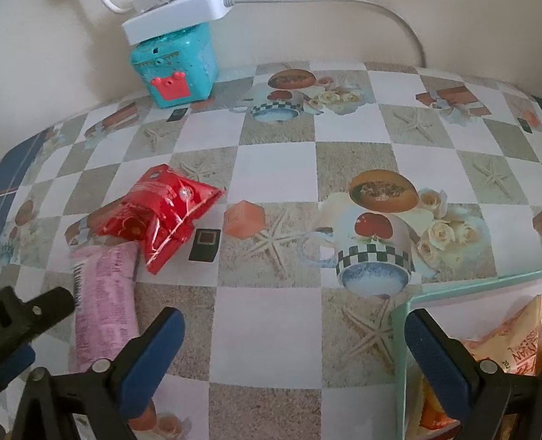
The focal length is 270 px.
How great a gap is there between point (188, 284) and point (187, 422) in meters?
0.093

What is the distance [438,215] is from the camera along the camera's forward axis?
16.6 centimetres

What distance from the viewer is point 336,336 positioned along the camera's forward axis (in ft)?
0.456

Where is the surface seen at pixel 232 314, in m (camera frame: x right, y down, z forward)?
(-0.024, 0.058, 0.154)

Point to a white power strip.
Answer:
(175, 14)

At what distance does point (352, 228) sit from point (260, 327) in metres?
0.087

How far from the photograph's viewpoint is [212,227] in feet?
0.614

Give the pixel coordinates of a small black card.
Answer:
(204, 243)

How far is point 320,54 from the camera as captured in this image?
0.282 meters

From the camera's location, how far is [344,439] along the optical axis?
10.6cm

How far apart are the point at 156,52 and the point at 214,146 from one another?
121 mm

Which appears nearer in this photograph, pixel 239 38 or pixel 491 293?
pixel 491 293

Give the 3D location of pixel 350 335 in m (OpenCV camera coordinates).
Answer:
(0.045, 0.067, 0.138)

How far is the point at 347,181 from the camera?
0.190 metres

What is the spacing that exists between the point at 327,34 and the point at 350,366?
1.099 ft

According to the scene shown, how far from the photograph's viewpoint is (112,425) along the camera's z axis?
0.042m

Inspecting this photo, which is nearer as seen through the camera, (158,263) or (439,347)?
(439,347)

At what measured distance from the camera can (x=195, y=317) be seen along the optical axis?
156 mm

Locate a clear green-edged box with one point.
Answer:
[504, 283]

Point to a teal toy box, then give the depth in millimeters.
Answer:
(175, 69), 230 millimeters

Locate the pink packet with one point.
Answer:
(104, 302)

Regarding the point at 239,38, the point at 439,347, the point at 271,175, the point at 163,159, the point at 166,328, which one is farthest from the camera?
the point at 239,38
